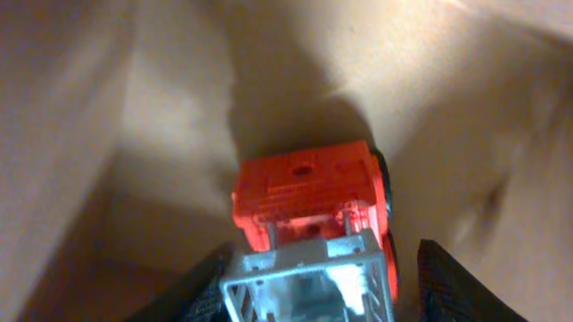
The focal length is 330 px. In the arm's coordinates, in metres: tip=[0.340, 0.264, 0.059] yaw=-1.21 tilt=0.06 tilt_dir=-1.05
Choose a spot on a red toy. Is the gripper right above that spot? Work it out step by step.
Red toy: pixel (303, 186)
Where the gripper would land: (318, 259)
Error right in the picture ~ -0.004 m
Error up in the picture ~ 0.011 m
Picture right, in the arm's axes = (cos(yaw), sin(yaw)) = (cos(-1.21), sin(-1.21)) = (0.353, -0.936)
Picture up, in the arm's axes = (-sin(yaw), cos(yaw)) = (0.936, 0.353)
Move = error right * picture right + error up * picture up = -0.004 * (0.353, -0.936) + 0.011 * (0.936, 0.353) = (0.009, 0.008) m
Goal = tip + move = (0.340, 0.264) + (0.009, 0.008) = (0.349, 0.272) m
Distance to move = sqrt(0.009**2 + 0.008**2) = 0.012 m
Lined up (within 0.02 m)? 0.012 < 0.02, so yes
